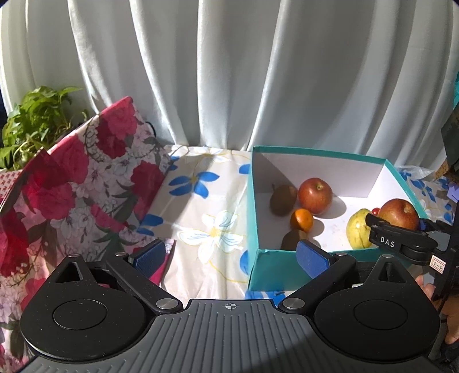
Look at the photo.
Q: To get the orange at pixel (302, 220) more centred, should the arm rotate the camera a bit left?
A: no
Q: Should the camera pan right to bring the floral bag at pixel (75, 184) to the centre of the shot?
A: no
